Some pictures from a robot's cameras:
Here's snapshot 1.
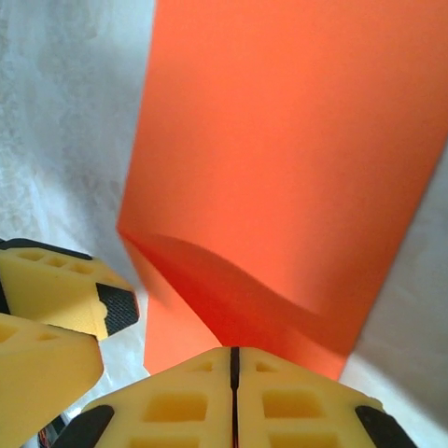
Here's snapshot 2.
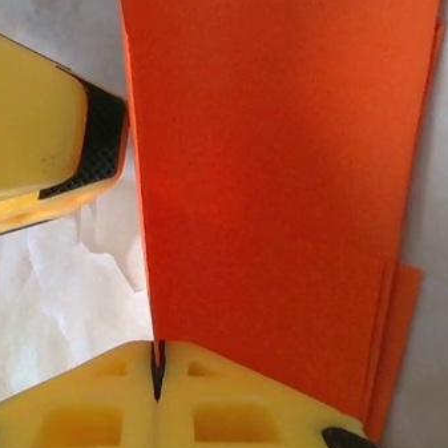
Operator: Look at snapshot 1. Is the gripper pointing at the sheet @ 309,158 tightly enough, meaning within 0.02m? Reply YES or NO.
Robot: NO
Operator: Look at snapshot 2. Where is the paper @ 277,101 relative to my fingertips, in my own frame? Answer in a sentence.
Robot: The paper @ 277,101 is 0.024m to the right, 0.039m up and 0.033m forward.
